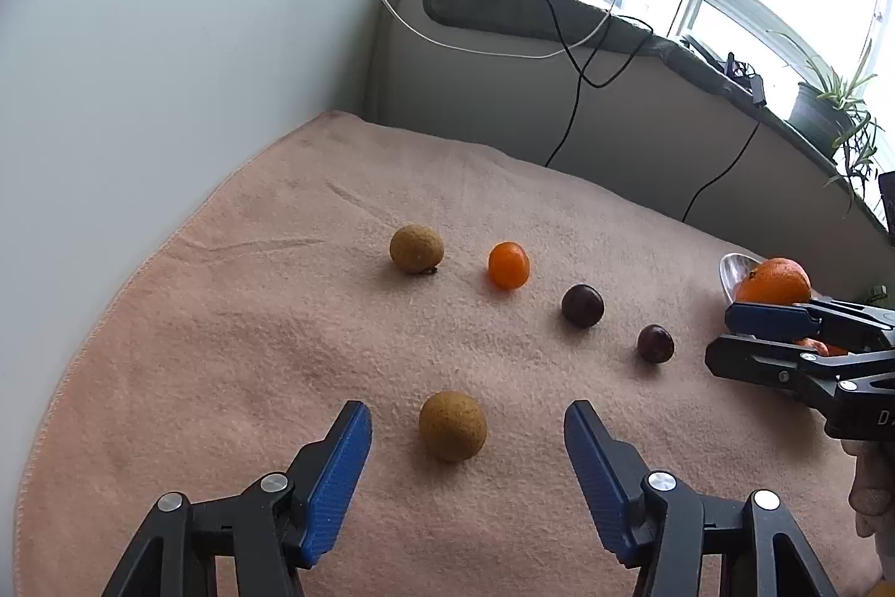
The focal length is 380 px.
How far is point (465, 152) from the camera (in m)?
0.337
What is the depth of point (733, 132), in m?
0.416
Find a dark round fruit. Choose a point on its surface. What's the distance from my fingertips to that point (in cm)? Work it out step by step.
Where the fingertips would meet: pixel (468, 408), depth ≈ 13.1 cm
Dark round fruit: pixel (584, 306), depth ≈ 20.8 cm
Ahead = object depth - fingertip depth = 20.8 - 13.1 = 7.7 cm
Right of the fingertips ≈ 6.5 cm
Down from the fingertips ≈ -3.6 cm
Total distance = √(ahead² + right² + down²) = √(7.7² + 6.5² + (-3.6)²) = 10.7 cm
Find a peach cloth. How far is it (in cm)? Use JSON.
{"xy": [463, 583], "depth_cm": 10.6}
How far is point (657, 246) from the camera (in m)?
0.315
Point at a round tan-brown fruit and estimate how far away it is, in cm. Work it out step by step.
Position in the image: (453, 420)
Edge pixels: (419, 426), (485, 426)
Apparent size = 485 - 419 = 66 px
Physical size ≈ 2.5 cm
Depth = focal length · physical size / apparent size = 380 · 2.5 / 66 = 14.4 cm
